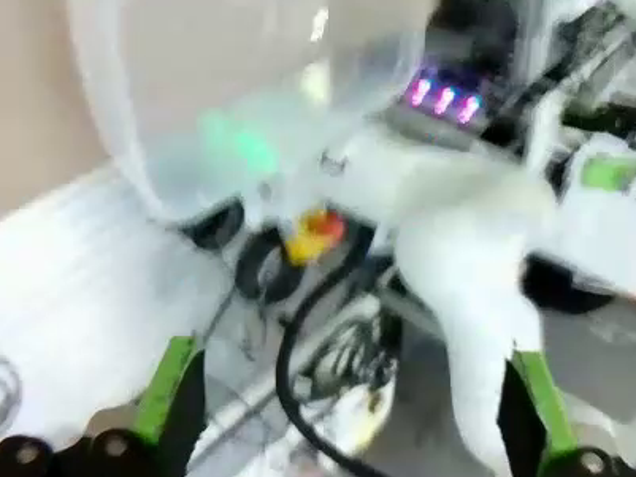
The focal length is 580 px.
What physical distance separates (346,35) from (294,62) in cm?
9.2

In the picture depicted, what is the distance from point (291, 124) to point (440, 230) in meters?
0.204

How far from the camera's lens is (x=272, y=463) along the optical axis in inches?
40.53

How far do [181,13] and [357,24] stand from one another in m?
0.263

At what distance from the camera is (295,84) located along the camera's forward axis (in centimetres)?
61.5

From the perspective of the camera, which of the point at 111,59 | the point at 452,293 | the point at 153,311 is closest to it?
the point at 111,59

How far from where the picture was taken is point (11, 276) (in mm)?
588

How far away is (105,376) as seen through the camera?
30.26 inches

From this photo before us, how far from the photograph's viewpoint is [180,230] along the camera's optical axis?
29.73 inches

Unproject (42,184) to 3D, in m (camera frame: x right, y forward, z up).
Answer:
(-0.222, 0.426, 0.042)

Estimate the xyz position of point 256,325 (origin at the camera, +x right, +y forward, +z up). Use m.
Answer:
(-0.105, 0.968, -0.149)

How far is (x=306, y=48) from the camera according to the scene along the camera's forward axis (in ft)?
1.989

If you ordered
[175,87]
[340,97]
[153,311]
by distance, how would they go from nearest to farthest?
[175,87], [340,97], [153,311]

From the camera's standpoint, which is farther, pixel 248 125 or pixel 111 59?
pixel 248 125

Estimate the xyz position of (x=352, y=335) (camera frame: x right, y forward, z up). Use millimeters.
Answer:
(64, 1053, -179)

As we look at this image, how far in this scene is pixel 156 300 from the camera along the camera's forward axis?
0.791 m

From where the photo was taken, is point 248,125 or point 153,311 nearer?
point 248,125

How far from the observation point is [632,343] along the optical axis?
97.77 inches

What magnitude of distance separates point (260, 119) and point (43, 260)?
30.0 centimetres

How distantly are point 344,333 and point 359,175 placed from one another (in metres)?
0.439

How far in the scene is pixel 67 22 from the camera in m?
0.385

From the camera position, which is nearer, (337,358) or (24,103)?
(24,103)

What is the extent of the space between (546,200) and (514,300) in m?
0.135
